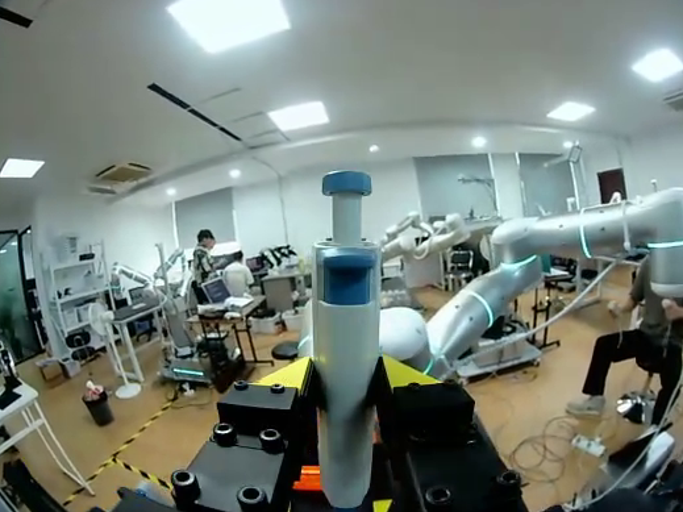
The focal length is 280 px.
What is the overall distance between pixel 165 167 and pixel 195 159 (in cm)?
51.3

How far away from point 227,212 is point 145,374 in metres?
3.501

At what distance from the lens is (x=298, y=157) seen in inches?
166.76

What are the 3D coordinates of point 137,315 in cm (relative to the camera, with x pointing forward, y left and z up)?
(240.0, 222.0, -64.7)

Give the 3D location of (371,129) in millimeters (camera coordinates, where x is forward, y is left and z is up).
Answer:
(3495, -408, 1709)

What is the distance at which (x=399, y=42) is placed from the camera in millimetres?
1613

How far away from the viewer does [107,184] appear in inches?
124.21

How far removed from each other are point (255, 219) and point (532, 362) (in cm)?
493.9

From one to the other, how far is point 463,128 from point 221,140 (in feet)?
10.757

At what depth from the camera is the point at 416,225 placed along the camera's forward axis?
8.525ft

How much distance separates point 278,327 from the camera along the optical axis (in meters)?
3.720

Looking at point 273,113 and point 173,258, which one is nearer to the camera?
point 273,113

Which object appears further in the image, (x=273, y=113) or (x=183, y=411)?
(x=273, y=113)

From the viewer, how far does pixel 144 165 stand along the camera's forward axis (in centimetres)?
304.0

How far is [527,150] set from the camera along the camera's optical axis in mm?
4683

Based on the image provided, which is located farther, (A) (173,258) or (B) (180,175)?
(B) (180,175)

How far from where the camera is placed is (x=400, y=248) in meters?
1.710
